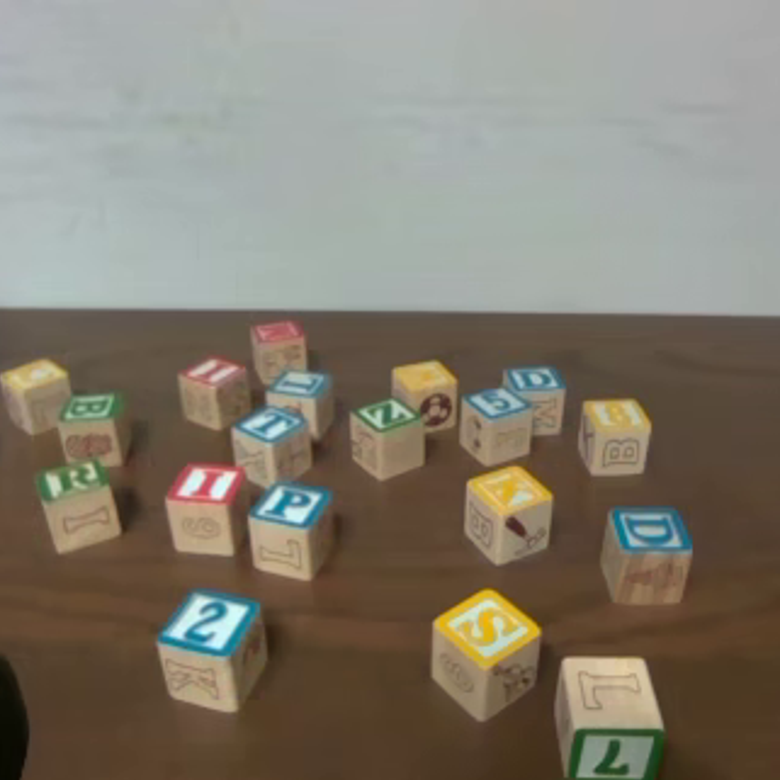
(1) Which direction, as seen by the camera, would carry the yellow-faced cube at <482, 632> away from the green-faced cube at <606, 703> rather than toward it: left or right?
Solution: left
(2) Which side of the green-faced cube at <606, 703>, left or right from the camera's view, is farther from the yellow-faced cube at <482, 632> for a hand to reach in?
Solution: right
